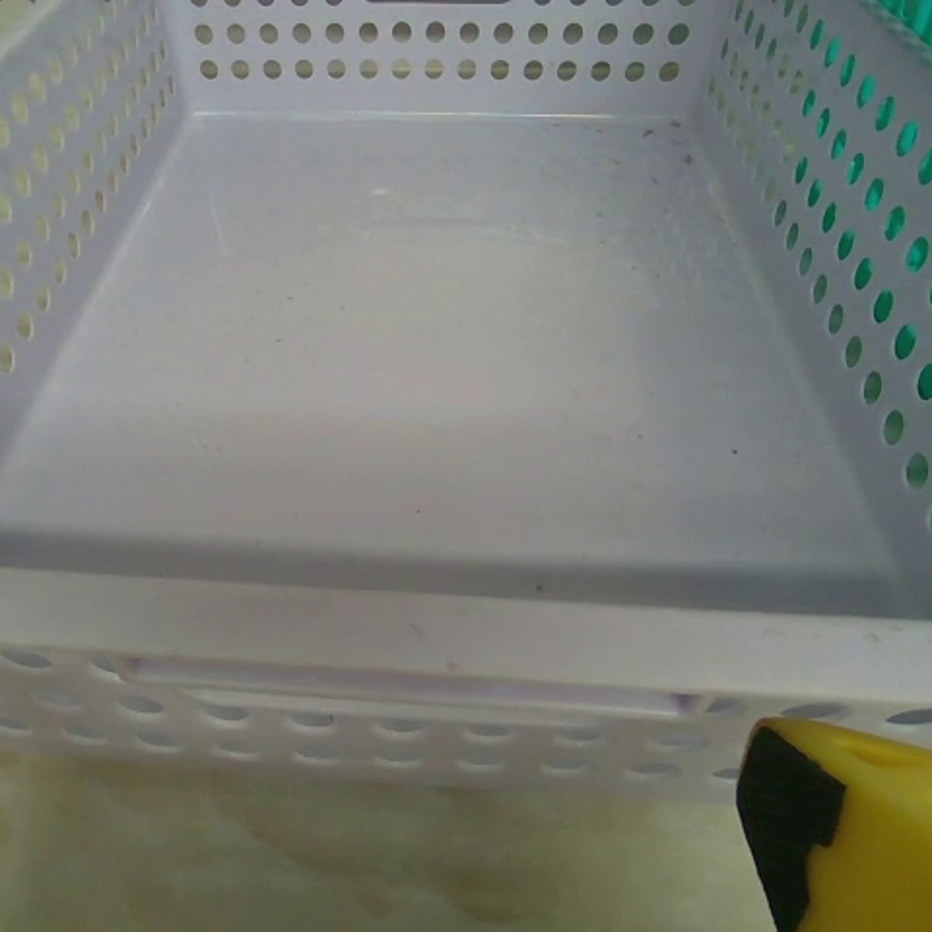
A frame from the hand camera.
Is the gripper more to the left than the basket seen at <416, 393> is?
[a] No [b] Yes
b

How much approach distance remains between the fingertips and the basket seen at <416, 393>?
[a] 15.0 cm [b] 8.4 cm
a

